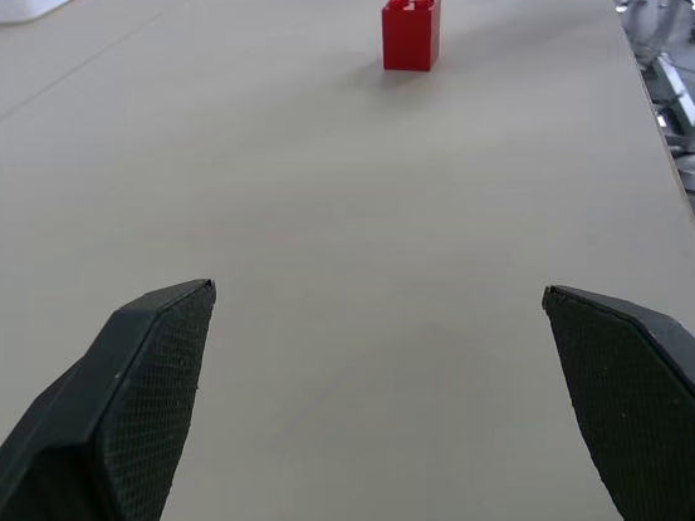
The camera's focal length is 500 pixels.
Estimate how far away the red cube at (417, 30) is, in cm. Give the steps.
Physical size: about 3.6 cm
Edges: (382, 30), (439, 30)
Apparent size = 439 - 382 = 57 px
Depth = focal length * physical size / apparent size = 500 * 3.6 / 57 = 31.6 cm
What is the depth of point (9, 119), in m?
0.357
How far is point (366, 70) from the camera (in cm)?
33.5
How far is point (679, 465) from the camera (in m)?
0.062
